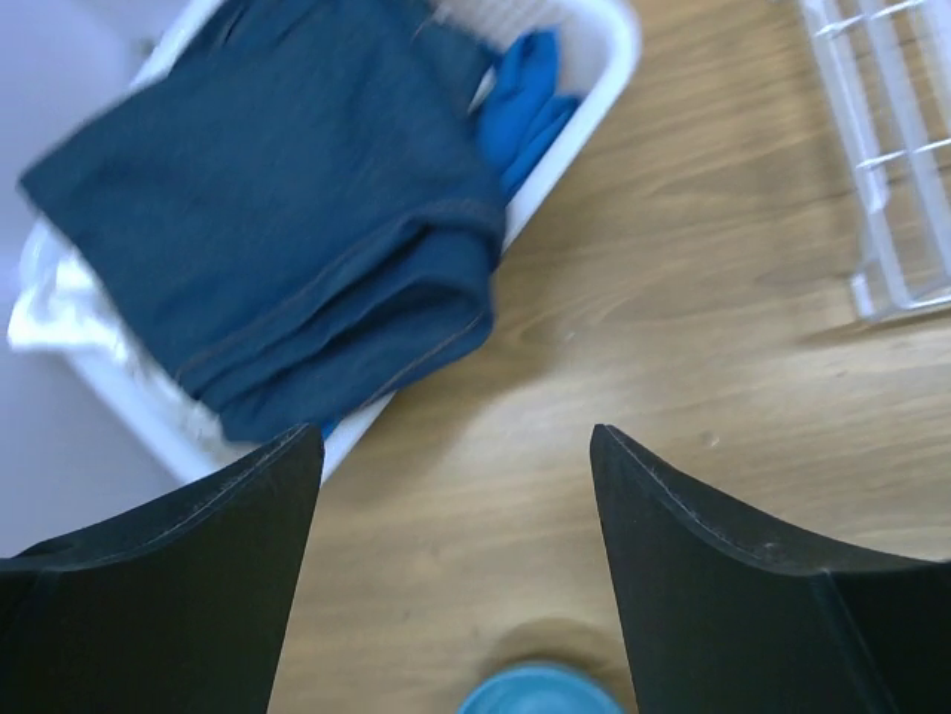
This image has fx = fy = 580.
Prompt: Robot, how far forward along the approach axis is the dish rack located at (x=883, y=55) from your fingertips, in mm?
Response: 304 millimeters

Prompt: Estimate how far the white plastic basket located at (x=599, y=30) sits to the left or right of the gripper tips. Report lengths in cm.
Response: right by 7 centimeters

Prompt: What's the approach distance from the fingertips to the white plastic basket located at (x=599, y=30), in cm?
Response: 25 centimeters

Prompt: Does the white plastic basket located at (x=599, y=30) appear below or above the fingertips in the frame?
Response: above

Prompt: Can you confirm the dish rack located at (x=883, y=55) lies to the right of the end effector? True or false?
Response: true

